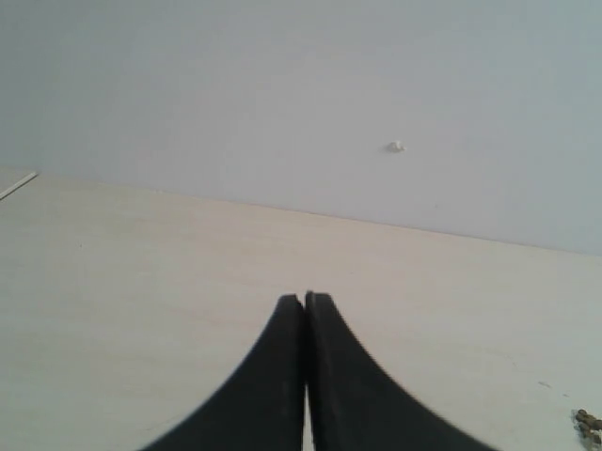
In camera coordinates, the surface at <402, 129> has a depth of 64 cm.
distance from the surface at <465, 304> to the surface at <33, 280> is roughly 47 cm
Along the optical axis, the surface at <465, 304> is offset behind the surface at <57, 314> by 12 cm.
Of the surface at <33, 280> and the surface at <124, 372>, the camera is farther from the surface at <33, 280>.
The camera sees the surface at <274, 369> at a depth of 8 cm.
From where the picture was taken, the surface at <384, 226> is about 72 cm away.
